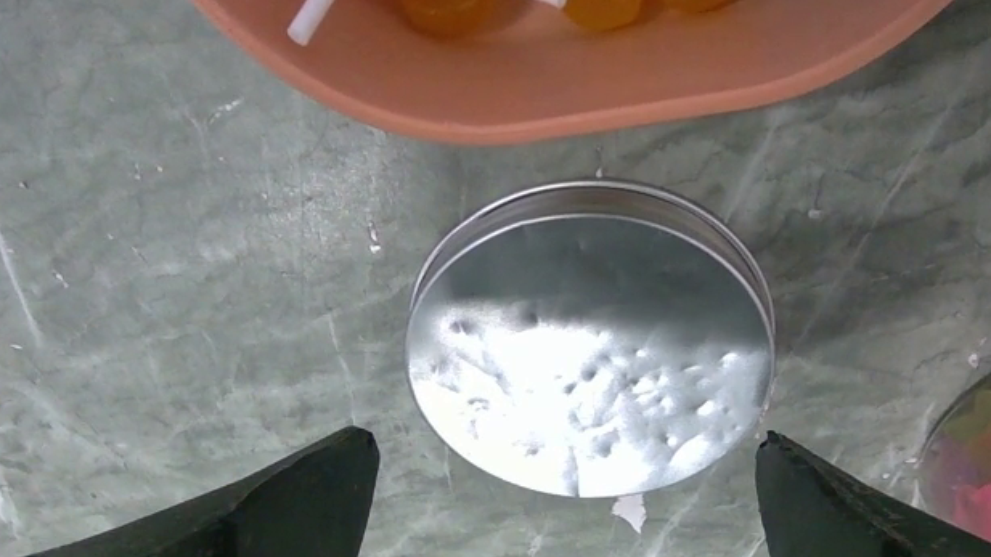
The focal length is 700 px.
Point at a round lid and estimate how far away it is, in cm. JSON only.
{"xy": [590, 337], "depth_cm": 14.9}
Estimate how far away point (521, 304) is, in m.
0.144
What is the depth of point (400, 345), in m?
0.167
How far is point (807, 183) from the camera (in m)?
0.137
